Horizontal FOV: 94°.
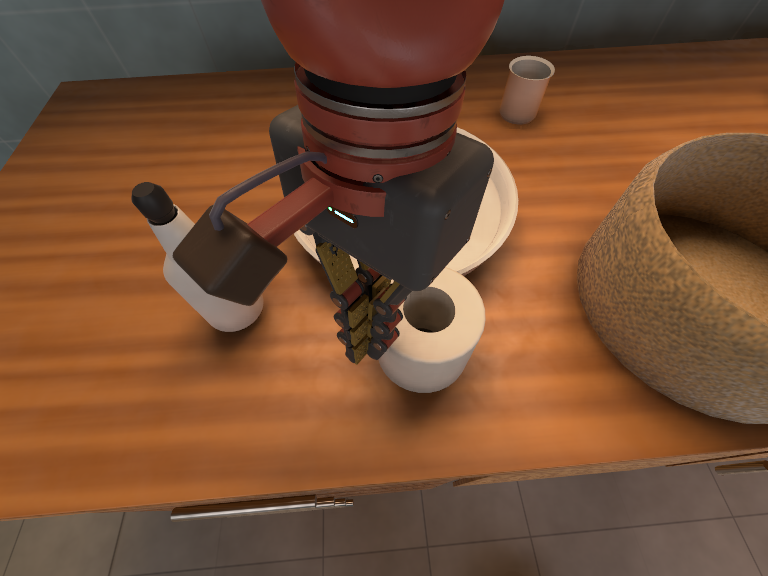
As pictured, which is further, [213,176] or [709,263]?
[213,176]

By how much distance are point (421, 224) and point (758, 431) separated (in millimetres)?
456

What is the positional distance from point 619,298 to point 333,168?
0.35 meters

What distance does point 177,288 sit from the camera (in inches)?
13.16

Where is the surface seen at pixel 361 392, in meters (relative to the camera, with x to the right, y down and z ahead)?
(-0.024, 0.112, 0.387)

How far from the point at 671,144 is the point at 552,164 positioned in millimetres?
206

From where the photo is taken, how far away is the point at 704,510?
1065mm

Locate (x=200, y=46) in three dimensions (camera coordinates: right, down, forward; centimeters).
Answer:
(-59.0, -77.7, 115.9)

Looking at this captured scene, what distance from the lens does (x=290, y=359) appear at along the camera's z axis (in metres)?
0.41

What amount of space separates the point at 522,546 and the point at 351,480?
97.9cm

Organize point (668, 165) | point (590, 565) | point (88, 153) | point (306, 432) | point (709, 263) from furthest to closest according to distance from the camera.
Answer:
point (590, 565), point (88, 153), point (709, 263), point (668, 165), point (306, 432)

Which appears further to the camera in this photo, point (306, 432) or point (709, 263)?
point (709, 263)

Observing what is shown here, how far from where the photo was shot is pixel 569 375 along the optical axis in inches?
15.44

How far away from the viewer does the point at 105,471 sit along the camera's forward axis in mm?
352

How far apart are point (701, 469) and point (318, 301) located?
1377mm

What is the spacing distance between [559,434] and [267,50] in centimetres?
136.1

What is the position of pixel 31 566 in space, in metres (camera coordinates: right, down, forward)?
(-1.004, 0.793, 1.026)

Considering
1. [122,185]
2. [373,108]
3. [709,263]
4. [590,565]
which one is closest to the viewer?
[373,108]

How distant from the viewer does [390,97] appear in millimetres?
114

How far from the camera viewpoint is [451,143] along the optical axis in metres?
0.14

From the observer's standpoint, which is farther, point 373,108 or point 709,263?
point 709,263

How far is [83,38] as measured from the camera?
111.4 centimetres

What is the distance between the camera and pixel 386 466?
1.147 ft
